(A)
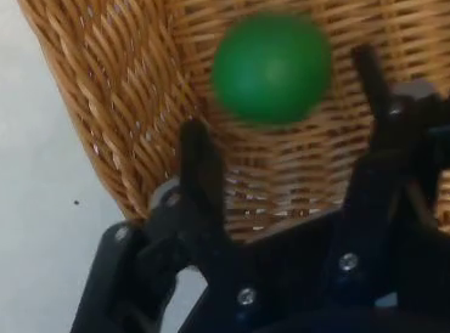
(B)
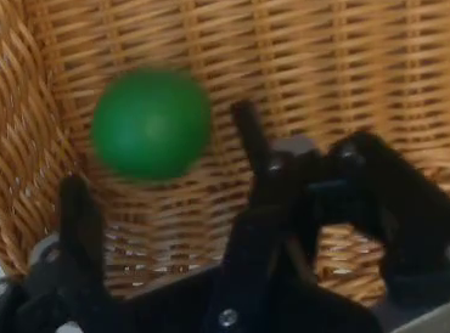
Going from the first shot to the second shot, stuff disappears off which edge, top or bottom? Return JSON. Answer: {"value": "bottom"}
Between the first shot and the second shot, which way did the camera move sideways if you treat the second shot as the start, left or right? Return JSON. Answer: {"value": "left"}
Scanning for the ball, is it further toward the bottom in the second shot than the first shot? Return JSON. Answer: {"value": "yes"}
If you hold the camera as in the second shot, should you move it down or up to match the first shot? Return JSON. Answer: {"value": "down"}
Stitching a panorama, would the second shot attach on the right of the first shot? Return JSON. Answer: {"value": "yes"}
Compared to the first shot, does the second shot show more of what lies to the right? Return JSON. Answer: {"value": "yes"}
